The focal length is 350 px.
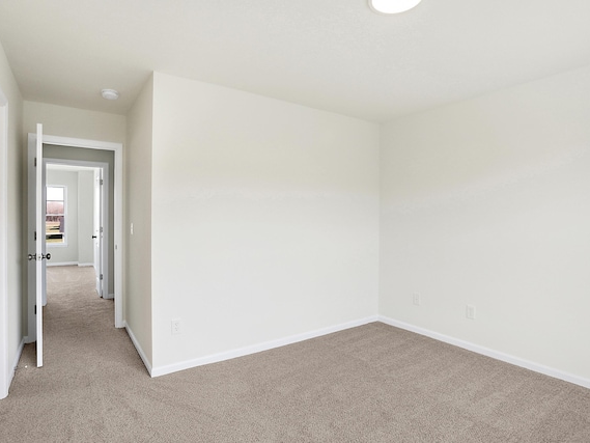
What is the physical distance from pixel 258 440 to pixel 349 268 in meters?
2.35

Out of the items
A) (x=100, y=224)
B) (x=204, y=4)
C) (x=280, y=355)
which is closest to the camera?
(x=204, y=4)

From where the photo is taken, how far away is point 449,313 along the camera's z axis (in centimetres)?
364

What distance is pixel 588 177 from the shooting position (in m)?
2.73

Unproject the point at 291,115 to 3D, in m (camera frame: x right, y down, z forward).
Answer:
(-0.03, -1.08, 3.59)

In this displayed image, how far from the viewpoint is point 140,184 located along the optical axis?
10.6 feet

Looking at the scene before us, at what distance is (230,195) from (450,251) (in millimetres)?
2278

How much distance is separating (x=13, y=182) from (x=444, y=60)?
143 inches

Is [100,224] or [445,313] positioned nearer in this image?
[445,313]

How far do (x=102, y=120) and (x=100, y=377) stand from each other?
2647 mm

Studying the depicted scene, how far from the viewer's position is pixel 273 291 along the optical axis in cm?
347

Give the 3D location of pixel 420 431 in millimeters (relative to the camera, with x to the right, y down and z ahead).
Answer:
(758, 1269, 2157)

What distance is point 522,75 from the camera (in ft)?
9.40

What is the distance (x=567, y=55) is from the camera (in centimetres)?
254

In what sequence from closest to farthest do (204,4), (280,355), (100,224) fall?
(204,4) → (280,355) → (100,224)

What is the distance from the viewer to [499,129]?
3.22 metres

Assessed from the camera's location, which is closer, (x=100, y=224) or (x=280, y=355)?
(x=280, y=355)

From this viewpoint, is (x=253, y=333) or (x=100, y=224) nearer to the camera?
(x=253, y=333)

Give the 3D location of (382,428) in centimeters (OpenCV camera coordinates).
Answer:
(53, 127, 217)

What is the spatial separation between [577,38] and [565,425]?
2447 mm

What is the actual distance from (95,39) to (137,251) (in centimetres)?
186

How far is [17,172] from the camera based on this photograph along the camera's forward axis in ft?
10.3

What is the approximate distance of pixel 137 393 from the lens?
2.51 metres
